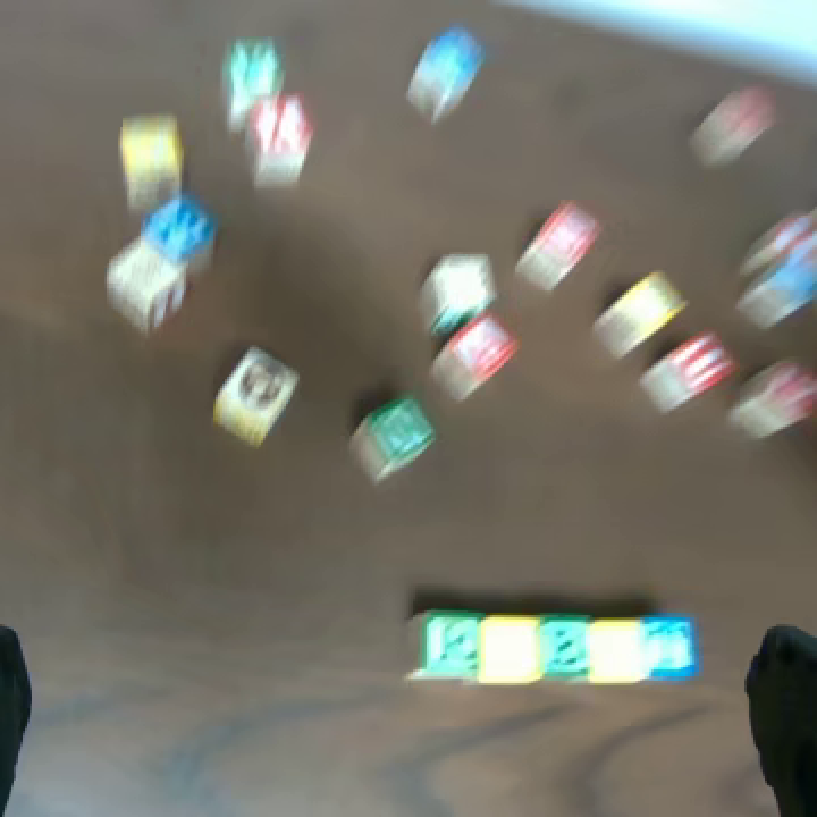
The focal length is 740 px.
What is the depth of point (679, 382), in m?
0.465
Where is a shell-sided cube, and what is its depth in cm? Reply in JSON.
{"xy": [141, 280], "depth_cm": 38.8}
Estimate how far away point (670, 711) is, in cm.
41.0
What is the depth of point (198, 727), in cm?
35.0
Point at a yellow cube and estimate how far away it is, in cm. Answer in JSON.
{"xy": [509, 666], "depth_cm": 36.6}
